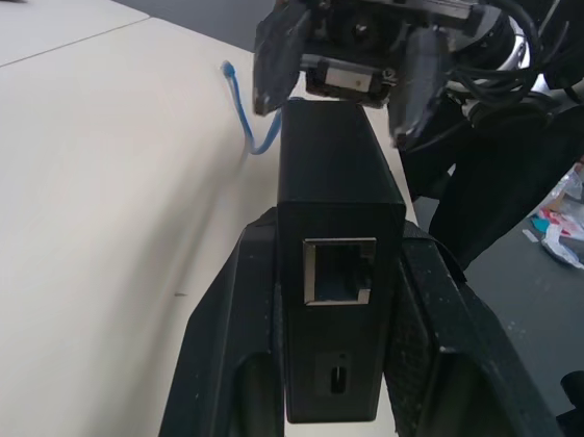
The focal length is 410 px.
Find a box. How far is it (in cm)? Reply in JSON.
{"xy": [335, 251], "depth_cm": 7.0}
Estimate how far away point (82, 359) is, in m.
0.180
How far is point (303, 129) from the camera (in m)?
0.097
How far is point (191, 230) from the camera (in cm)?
26.9
